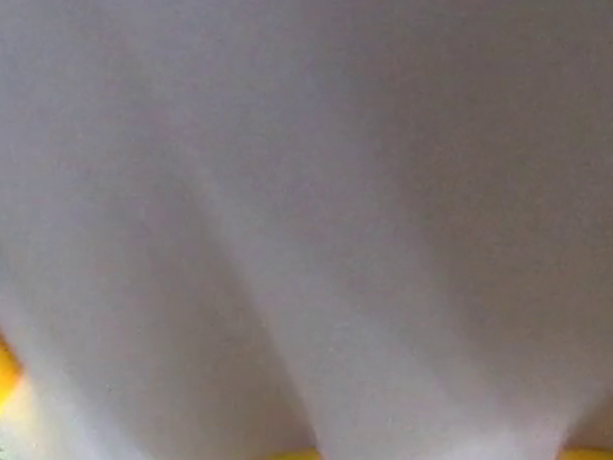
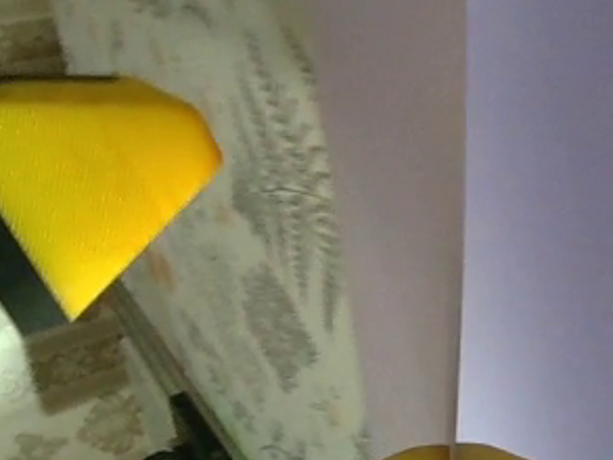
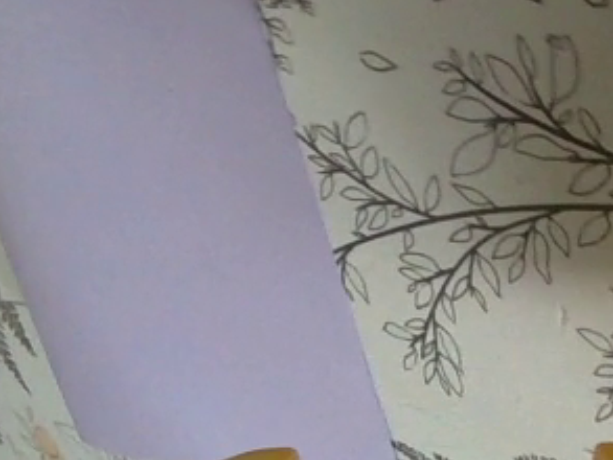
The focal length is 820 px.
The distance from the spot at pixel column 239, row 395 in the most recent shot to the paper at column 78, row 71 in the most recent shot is 7 centimeters.
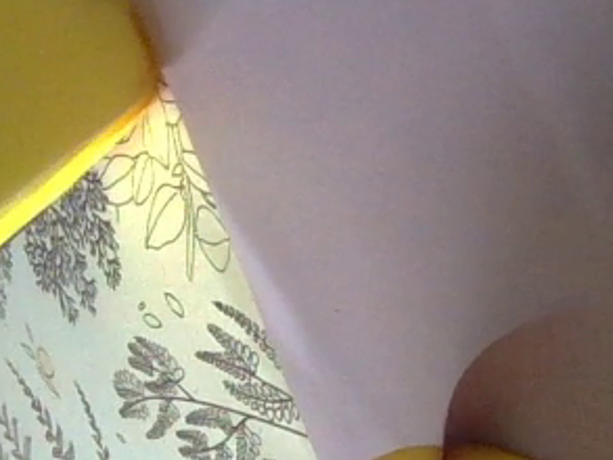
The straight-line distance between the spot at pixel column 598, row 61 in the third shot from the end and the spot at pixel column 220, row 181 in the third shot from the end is 23 centimeters.
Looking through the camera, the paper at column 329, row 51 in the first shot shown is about 8 centimeters away.
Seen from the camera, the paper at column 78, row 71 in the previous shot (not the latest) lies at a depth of 16 centimeters.
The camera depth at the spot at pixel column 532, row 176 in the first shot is 7 centimeters.
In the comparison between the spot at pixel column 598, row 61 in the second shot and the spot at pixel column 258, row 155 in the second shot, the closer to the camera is the spot at pixel column 598, row 61 in the second shot.
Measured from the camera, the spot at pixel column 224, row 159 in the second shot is 32 centimeters away.
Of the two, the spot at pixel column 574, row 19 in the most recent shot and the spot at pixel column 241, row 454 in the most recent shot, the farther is the spot at pixel column 241, row 454 in the most recent shot.
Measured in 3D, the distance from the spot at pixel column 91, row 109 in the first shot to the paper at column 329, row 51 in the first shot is 5 centimeters.
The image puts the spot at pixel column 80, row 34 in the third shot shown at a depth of 15 centimeters.
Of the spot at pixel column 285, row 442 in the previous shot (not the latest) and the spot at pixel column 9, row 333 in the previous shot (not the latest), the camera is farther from the spot at pixel column 9, row 333 in the previous shot (not the latest).
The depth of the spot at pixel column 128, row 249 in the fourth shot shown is 15 centimeters.
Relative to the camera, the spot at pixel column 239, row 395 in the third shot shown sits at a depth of 16 centimeters.
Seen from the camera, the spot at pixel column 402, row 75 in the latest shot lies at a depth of 8 centimeters.
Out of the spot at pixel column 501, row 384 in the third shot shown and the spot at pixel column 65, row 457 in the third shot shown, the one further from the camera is the spot at pixel column 65, row 457 in the third shot shown.
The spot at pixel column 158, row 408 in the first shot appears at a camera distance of 15 centimeters.
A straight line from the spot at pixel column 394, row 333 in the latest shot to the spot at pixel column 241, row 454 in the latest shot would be 5 centimeters long.
